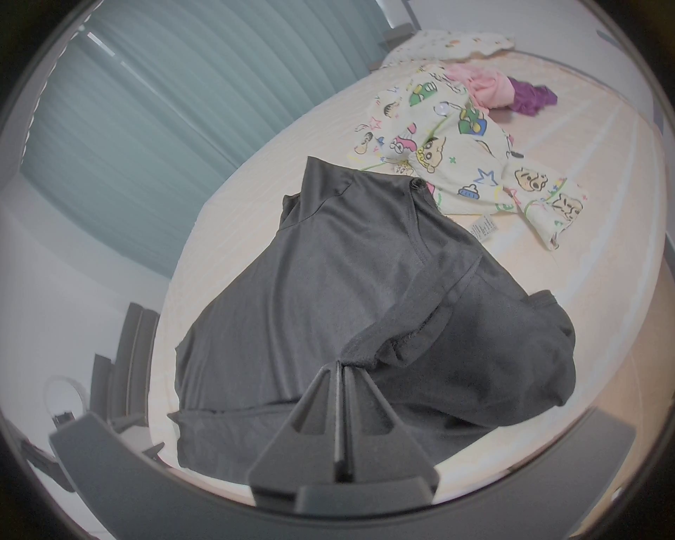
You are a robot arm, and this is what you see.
(1) Give me the depth of the spot at pixel (x=205, y=172). In cm, please. Round it. Just the number.
Solution: 120
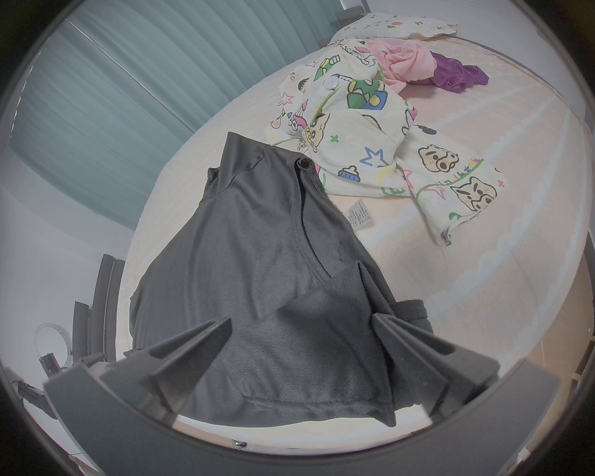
(2) Give me the depth of the spot at pixel (x=204, y=143). In cm, please. Round it. Just the number.
Solution: 55
